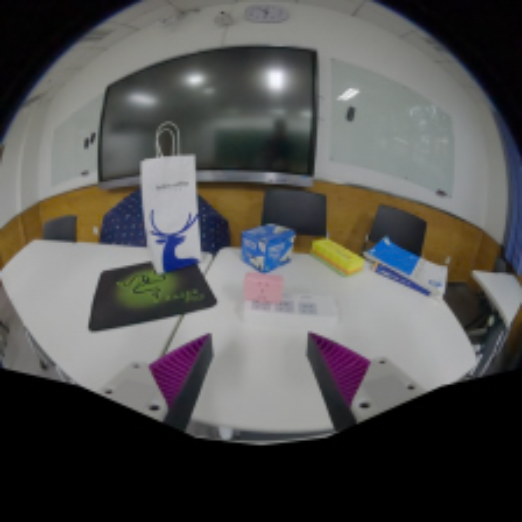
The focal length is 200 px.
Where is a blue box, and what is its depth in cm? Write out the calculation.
Position in the image: (266, 248)
Opposite edges: (243, 248), (292, 248)
Size in the image = 292 - 243 = 49 px
Physical size: about 13.0 cm
Depth = focal length * physical size / size in the image = 200 * 13.0 / 49 = 53.1 cm
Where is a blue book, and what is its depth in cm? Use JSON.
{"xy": [385, 250], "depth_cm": 62.3}
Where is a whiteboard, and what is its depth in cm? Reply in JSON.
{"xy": [392, 129], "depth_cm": 112.4}
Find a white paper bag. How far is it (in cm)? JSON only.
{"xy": [168, 196], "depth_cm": 41.7}
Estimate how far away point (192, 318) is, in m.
0.365
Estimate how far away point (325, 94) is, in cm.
107.6
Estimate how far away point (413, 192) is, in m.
1.379
